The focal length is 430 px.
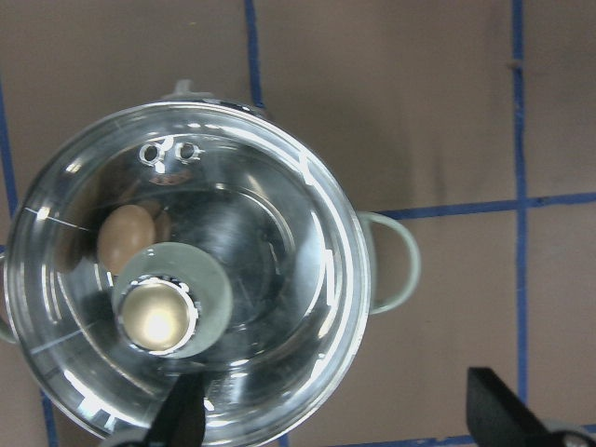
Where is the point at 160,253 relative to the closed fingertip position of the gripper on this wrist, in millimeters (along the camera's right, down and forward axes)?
(-93, -41, 88)

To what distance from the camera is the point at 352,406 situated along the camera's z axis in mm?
435

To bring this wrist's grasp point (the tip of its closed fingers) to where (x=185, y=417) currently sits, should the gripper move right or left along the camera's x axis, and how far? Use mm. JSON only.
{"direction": "left", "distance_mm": 44}

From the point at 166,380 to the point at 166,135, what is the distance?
0.188 metres

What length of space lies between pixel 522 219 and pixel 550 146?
7.2 centimetres

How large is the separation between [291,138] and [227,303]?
0.114m

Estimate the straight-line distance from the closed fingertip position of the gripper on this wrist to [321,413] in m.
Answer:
0.308

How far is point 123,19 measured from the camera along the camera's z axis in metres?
0.392

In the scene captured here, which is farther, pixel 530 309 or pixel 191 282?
pixel 530 309

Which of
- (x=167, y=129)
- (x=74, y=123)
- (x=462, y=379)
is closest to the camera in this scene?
(x=167, y=129)

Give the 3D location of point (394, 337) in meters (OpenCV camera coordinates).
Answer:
(0.090, 0.116, 0.426)

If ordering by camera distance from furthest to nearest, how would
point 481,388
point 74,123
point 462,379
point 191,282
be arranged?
point 462,379
point 74,123
point 191,282
point 481,388

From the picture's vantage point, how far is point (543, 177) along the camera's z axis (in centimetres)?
40.7

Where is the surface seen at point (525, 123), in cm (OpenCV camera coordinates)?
(20.7, -9.1, 40.1)

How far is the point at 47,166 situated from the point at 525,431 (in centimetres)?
29.4

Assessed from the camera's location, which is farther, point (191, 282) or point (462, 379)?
point (462, 379)

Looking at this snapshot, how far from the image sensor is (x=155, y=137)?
295 millimetres

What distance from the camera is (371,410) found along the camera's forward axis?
43.5 centimetres

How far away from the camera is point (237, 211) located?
37.2 cm

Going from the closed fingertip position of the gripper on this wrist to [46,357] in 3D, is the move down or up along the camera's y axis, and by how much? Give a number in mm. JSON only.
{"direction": "down", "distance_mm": 33}

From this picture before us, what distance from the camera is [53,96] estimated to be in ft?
1.314

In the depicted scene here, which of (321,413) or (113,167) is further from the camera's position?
(321,413)

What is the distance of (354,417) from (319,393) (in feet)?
0.523

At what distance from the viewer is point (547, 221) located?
412mm

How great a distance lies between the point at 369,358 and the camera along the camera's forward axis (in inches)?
16.89

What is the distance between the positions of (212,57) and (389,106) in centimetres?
17.0

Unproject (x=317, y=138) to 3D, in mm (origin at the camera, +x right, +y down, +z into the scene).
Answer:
(13, -77, 404)
